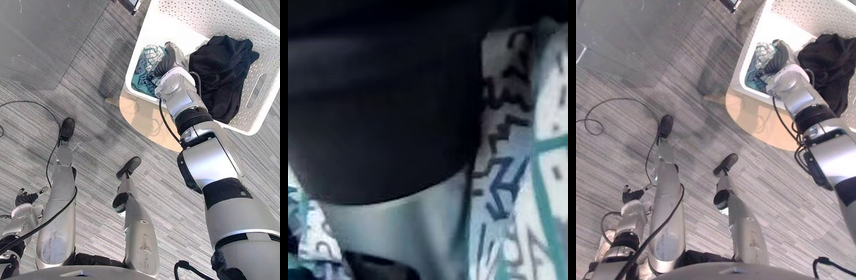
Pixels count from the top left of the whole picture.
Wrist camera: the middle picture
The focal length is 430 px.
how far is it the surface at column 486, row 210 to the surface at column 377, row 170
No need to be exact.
approximately 0.02 metres
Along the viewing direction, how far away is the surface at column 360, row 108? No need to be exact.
approximately 0.07 metres
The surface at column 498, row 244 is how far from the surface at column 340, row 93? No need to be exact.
approximately 0.03 metres
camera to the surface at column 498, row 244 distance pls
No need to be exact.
approximately 0.07 metres
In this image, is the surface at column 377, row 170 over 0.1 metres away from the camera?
no
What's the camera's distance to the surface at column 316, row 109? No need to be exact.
approximately 0.07 metres
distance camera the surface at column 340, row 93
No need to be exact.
approximately 0.06 metres
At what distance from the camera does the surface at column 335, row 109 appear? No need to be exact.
approximately 0.07 metres
